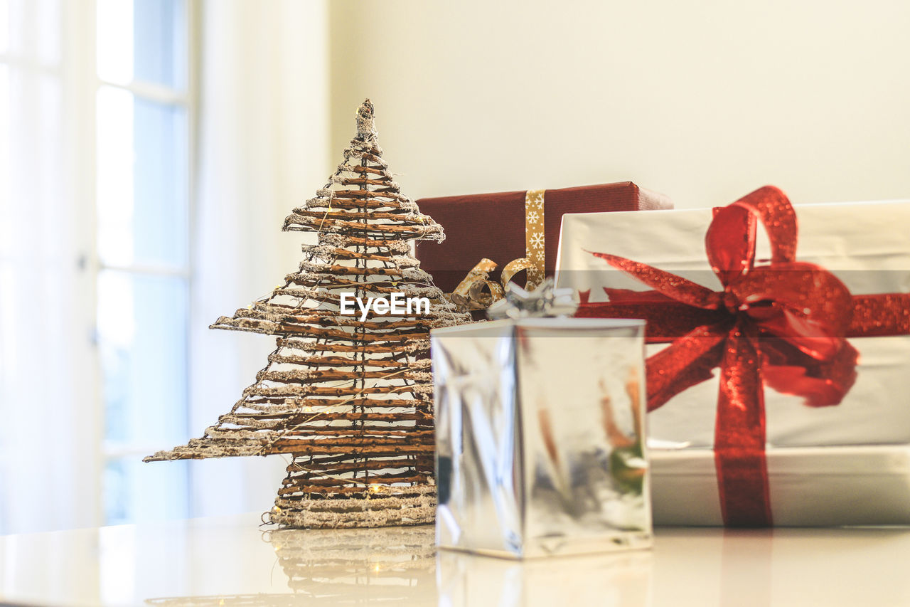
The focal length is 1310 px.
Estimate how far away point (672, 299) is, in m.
0.827
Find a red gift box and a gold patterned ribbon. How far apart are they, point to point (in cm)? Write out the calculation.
Red gift box: at (512, 223), depth ≈ 113.7 cm
Gold patterned ribbon: at (528, 262), depth ≈ 106.4 cm
Difference across the image ≈ 3.8 cm
Depth difference = 113.7 − 106.4 = 7.3 cm
Straight-line distance = √(difference across the image² + depth difference²) = √(3.8² + 7.3²) = 8.2 cm
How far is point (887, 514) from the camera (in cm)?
80.0
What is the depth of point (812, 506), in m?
0.800
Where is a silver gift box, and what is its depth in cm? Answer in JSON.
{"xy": [542, 437], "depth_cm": 71.3}
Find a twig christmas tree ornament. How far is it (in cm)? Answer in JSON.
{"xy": [346, 358], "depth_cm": 86.9}
